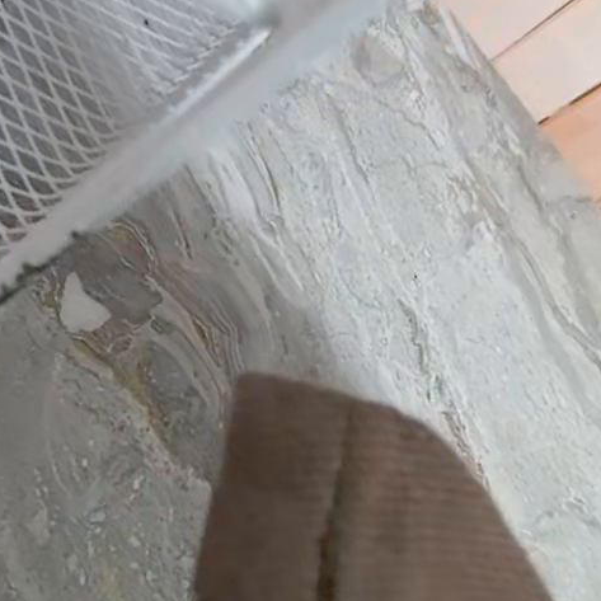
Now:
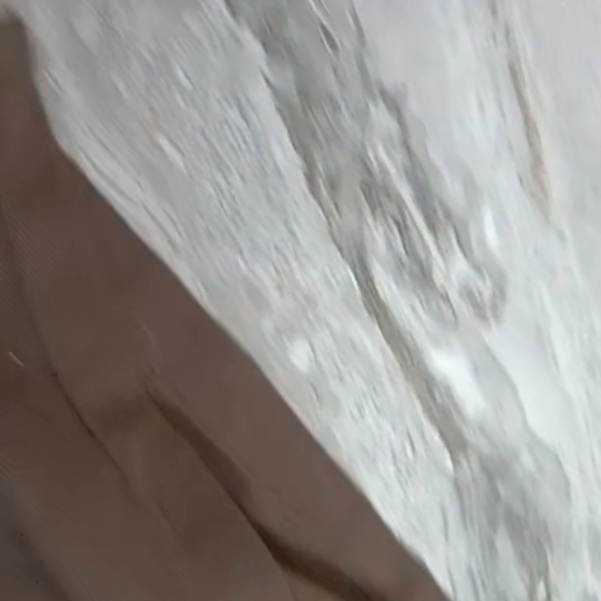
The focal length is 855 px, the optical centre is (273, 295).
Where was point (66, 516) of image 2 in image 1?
out of view
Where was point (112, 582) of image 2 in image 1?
out of view
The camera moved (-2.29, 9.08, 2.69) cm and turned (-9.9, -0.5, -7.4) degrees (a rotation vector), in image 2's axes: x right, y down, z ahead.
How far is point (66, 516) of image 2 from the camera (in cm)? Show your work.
Match in image 1: out of view, so can't triangulate
Depth by eye ≈ 23.1 cm
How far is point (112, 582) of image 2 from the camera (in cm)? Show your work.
Match in image 1: out of view, so can't triangulate
Depth by eye ≈ 23.2 cm
